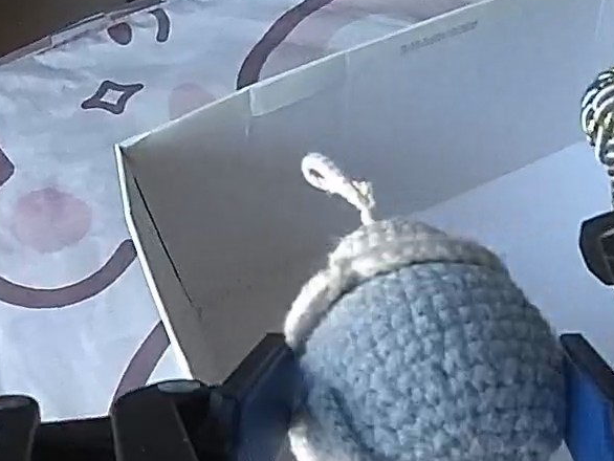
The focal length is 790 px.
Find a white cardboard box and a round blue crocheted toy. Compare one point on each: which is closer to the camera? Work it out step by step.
White cardboard box: pixel (453, 112), depth ≈ 33.1 cm
Round blue crocheted toy: pixel (435, 377), depth ≈ 11.8 cm
Depths: 11.8 < 33.1
Closer to the camera: round blue crocheted toy
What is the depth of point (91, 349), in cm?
32.7
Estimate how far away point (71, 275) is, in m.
0.350
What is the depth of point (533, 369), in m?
0.123
